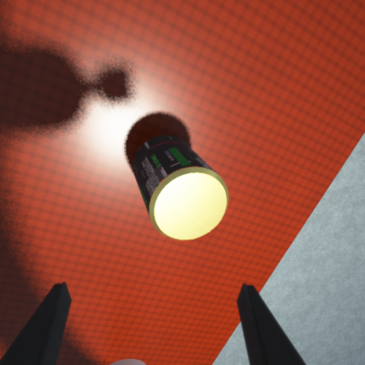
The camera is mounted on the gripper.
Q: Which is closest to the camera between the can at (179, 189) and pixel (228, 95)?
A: can at (179, 189)
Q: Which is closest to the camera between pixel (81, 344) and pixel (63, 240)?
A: pixel (63, 240)
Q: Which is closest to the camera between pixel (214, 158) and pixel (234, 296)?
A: pixel (214, 158)
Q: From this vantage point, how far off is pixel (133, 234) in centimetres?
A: 38.2
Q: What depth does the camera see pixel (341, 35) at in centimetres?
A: 35.2
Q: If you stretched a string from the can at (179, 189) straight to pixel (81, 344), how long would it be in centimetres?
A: 33.9
